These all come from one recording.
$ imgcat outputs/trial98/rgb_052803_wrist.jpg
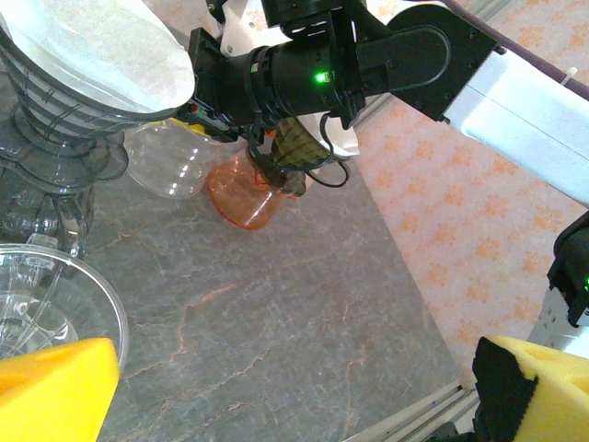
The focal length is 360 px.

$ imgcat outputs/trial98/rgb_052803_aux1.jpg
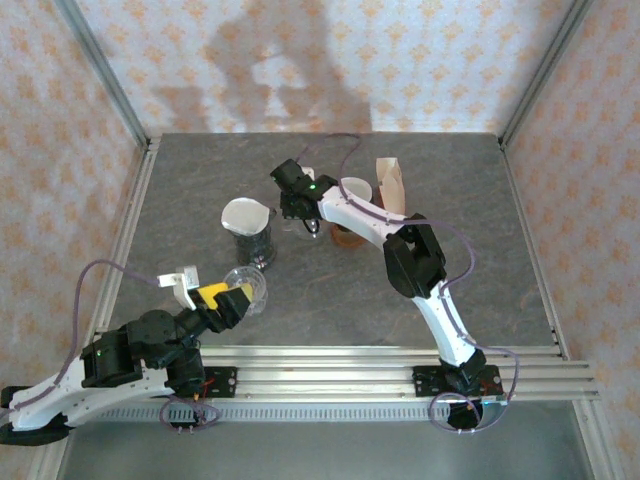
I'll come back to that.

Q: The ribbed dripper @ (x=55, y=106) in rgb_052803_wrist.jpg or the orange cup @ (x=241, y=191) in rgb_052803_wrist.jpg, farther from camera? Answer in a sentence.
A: The orange cup is further away.
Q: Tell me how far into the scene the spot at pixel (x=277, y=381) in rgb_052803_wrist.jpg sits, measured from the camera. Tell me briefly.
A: Approximately 38.6 centimetres.
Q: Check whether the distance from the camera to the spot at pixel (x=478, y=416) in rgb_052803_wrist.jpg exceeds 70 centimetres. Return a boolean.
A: False
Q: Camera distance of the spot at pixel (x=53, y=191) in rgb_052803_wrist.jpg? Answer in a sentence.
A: It's roughly 22.5 centimetres from the lens.
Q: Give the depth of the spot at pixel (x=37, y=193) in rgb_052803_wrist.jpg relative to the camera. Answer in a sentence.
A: The spot at pixel (x=37, y=193) in rgb_052803_wrist.jpg sits about 22.5 centimetres away.
